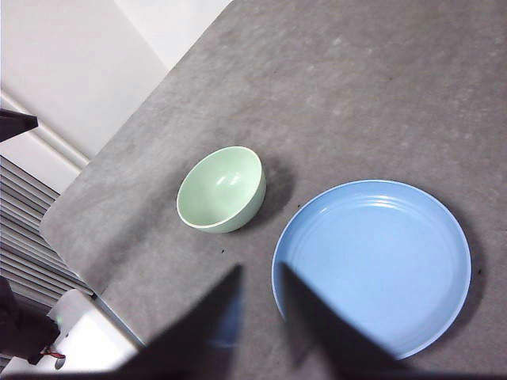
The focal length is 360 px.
Are my finger tips less than 100mm off from the blue plate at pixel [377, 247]? Reply YES or NO.
=> NO
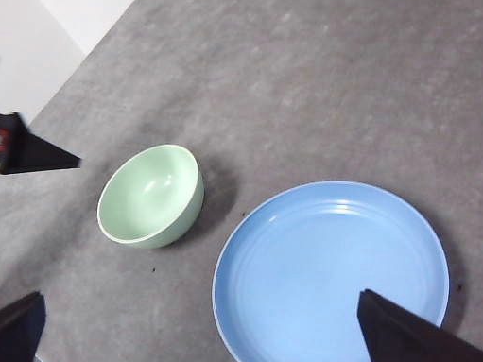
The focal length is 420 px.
Are my finger tips less than 200mm off from the blue plate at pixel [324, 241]? Reply YES or NO.
=> NO
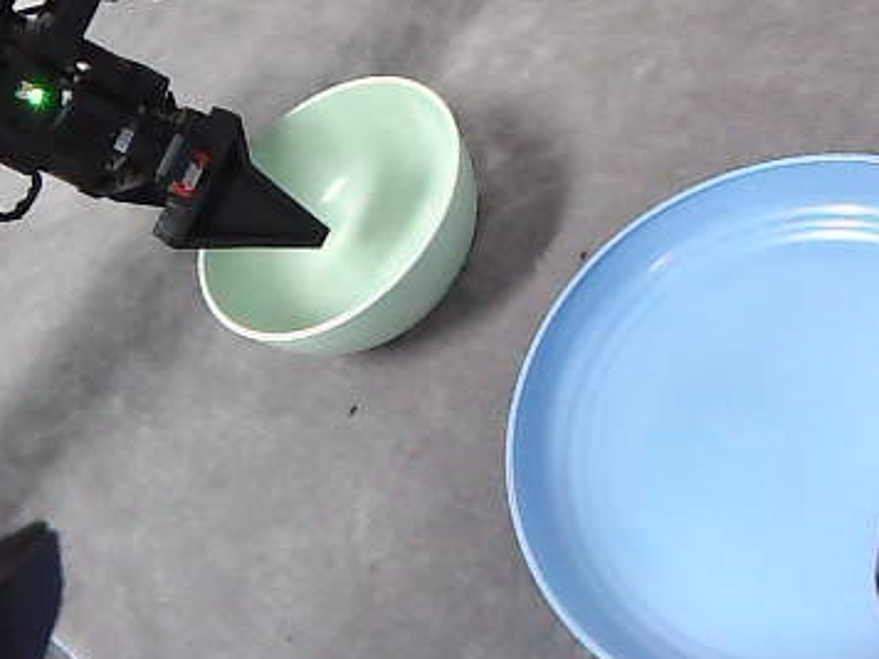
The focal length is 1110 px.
Are my finger tips less than 200mm off from the green bowl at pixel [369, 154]? Reply YES or NO.
=> NO
